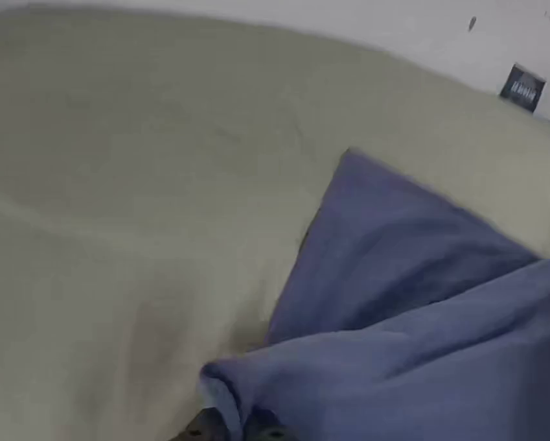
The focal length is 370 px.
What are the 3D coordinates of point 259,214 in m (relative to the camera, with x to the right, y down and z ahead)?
(-0.014, -0.005, 0.342)

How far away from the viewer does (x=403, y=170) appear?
0.469m

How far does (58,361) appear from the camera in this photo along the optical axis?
20.3 cm

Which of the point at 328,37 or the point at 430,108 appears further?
the point at 328,37

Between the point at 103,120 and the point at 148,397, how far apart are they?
0.329 m

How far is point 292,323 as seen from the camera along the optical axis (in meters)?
0.268

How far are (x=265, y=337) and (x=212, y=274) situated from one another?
6.6 cm

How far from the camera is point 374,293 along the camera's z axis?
0.972 feet

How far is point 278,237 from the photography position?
327mm

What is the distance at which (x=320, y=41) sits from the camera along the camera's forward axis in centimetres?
88.1

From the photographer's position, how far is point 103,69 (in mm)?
509

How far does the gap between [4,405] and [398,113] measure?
2.192ft

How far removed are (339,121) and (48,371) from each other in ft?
1.561

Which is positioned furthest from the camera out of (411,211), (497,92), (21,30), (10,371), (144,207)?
(497,92)

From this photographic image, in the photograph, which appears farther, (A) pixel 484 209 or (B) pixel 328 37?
(B) pixel 328 37

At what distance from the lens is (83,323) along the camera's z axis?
22.7cm

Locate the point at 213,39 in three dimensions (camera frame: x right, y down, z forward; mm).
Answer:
(-120, -381, 709)

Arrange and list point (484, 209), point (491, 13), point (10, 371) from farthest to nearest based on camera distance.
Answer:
point (491, 13)
point (484, 209)
point (10, 371)

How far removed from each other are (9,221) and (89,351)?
0.502 feet

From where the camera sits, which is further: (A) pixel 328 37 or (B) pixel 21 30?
(A) pixel 328 37

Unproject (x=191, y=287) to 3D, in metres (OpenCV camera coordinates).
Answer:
(-0.063, 0.050, 0.269)

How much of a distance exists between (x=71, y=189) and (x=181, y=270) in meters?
0.141

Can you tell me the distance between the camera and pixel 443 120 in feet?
2.185
